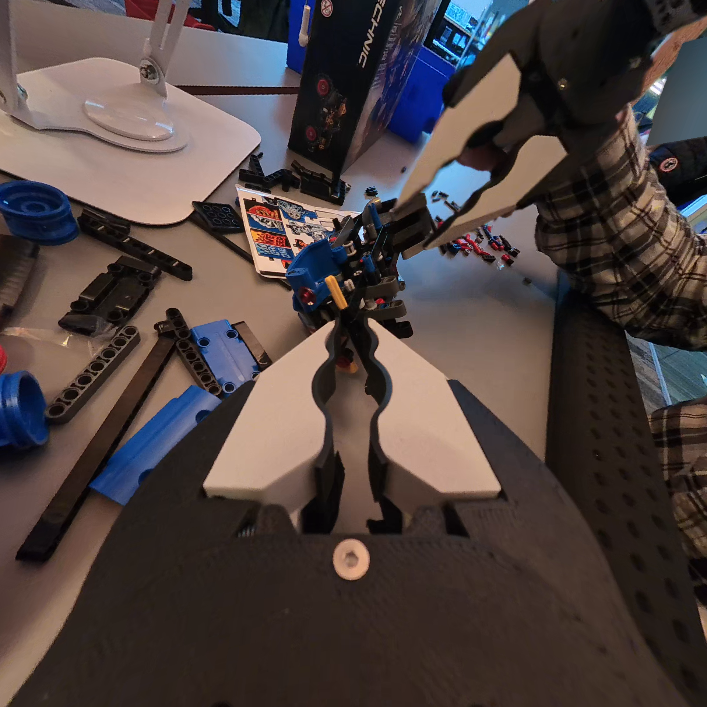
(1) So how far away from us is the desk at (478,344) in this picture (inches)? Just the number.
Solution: 11.2
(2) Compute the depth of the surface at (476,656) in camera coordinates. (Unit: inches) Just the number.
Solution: 1.6
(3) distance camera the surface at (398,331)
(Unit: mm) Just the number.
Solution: 180
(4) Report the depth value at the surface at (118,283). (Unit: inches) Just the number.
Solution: 6.9
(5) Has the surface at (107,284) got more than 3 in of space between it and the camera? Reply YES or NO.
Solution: YES
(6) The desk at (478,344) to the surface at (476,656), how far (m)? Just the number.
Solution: 0.271
